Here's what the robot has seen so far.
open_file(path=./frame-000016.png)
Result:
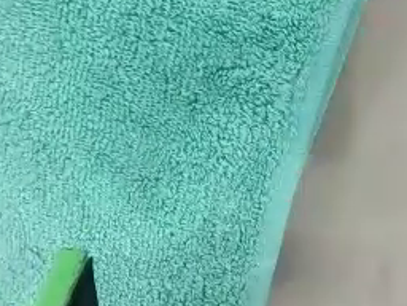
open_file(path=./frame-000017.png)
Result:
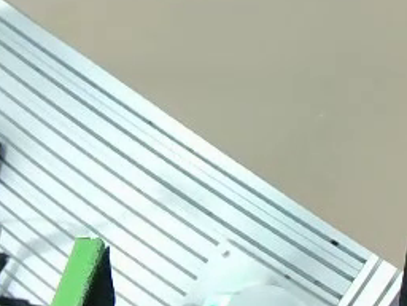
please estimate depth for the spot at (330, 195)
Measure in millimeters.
618 millimetres.
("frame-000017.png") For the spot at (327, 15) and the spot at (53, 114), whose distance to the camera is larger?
The spot at (53, 114).
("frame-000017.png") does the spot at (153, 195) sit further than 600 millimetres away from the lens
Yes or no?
Yes.
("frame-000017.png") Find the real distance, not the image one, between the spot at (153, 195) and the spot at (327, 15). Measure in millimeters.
359 millimetres.
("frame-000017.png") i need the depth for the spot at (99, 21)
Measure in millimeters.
670 millimetres.
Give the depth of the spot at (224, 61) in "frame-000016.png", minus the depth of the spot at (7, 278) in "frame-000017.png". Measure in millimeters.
-723 millimetres.
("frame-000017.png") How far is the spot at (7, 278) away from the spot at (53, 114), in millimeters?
277 millimetres.
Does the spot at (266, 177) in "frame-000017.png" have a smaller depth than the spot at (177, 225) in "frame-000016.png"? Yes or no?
No.
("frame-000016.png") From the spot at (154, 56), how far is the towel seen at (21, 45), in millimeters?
40 millimetres.
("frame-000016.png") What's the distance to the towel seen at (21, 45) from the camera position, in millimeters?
161 millimetres.
